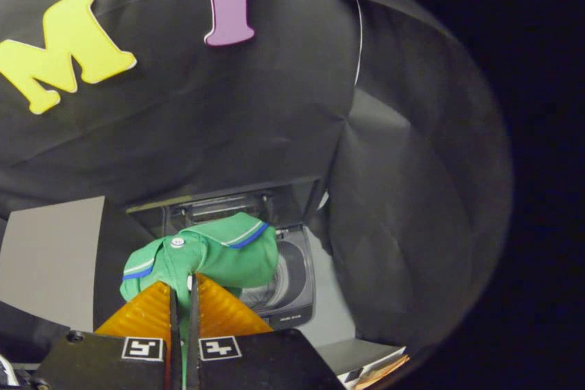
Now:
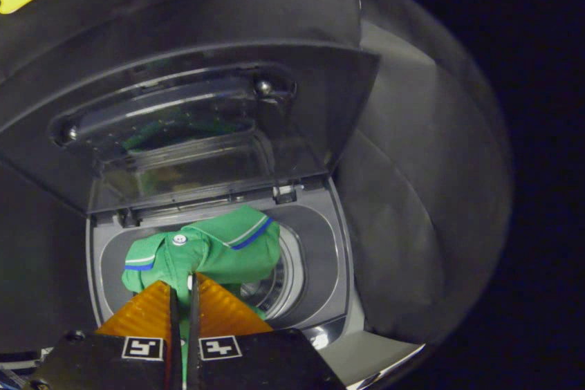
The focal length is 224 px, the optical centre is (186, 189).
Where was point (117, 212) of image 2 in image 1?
hidden
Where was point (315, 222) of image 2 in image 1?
[297, 254]
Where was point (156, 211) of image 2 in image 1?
hidden
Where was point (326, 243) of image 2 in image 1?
[304, 264]
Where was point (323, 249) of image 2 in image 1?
[303, 267]
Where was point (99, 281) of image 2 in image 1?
hidden
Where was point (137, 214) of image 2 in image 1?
hidden
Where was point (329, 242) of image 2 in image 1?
[306, 263]
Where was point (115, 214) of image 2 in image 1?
hidden
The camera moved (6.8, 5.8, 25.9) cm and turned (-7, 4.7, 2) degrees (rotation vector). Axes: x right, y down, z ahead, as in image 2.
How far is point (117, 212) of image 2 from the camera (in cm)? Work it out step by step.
Match in image 1: hidden, so can't triangulate
Depth: about 30.9 cm
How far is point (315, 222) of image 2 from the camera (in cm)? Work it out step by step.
Match in image 1: (297, 254)
Lens distortion: too large to triangulate
Depth: about 26.4 cm
